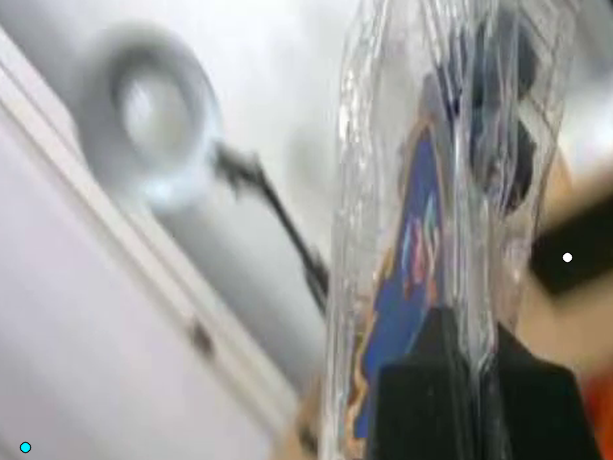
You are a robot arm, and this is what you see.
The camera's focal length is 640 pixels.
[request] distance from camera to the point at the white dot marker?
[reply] Somewhere near 57.9 cm.
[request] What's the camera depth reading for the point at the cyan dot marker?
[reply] That's 114.8 cm.
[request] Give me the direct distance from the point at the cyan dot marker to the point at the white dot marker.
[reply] That's roughly 95.5 cm.
